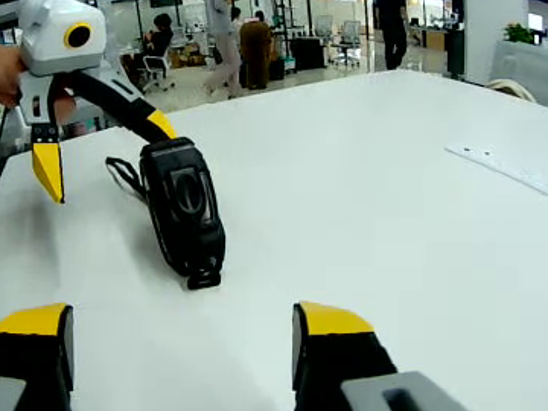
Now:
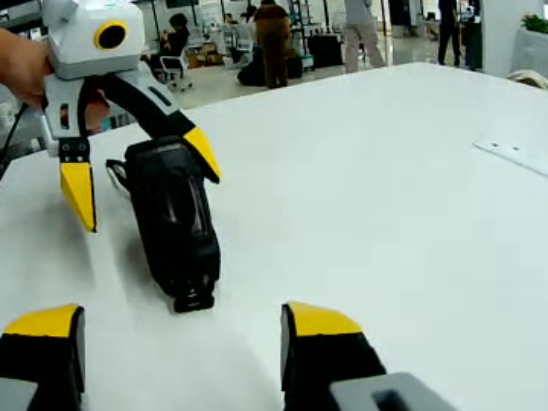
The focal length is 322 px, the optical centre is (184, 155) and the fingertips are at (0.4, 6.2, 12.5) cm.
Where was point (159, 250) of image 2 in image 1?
[170, 237]
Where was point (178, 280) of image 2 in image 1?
[191, 261]
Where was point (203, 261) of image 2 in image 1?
[208, 246]
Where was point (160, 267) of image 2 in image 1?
[174, 251]
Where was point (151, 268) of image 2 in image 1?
[165, 253]
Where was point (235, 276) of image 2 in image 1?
[233, 267]
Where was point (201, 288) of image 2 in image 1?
[210, 267]
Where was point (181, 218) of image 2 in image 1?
[195, 208]
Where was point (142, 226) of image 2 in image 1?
[158, 216]
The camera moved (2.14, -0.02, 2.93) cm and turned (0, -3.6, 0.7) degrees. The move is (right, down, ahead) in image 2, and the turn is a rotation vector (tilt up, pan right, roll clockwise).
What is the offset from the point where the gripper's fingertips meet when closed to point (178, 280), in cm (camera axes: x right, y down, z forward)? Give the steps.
In image 1: (191, 261)
Lens distortion: small
Without the rotation = (191, 261) rotated by (0, 3.6, -0.7) degrees = (213, 261)
Disparity in x = 213 − 178 = 35 px
Pixels from centre = 213 − 184 = 29 px
Depth = (focal length × move right − pixels from centre × move ahead) ÷ disparity = (322 × 2.14 − 29 × 2.93) ÷ 35 = (689.08 − 84.97) ÷ 35 = 604.11 ÷ 35 = 17.3 cm
Right of the camera ≈ -0.3 cm
Down from the camera ≈ 7.1 cm
Offset = (right, down, depth) − fingertips = (-0.3, 7.1, 17.3) − (0.4, 6.2, 12.5) = (-0.7, 0.9, 4.8) cm
Between the fingers? no
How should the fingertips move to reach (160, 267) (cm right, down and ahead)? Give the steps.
In image 1: (174, 251)
Lens distortion: small
Without the rotation = (174, 251) rotated by (0, 3.6, -0.7) degrees = (195, 251)
Disparity in x = 195 − 160 = 35 px
Pixels from centre = 195 − 184 = 11 px
Depth = (focal length × move right − pixels from centre × move ahead) ÷ disparity = (322 × 2.14 − 11 × 2.93) ÷ 35 = (689.08 − 32.23) ÷ 35 = 656.85 ÷ 35 = 18.8 cm
Right of the camera ≈ -1.4 cm
Down from the camera ≈ 6.8 cm
Offset = (right, down, depth) − fingertips = (-1.4, 6.8, 18.8) − (0.4, 6.2, 12.5) = (-1.8, 0.6, 6.3) cm
Between the fingers? no
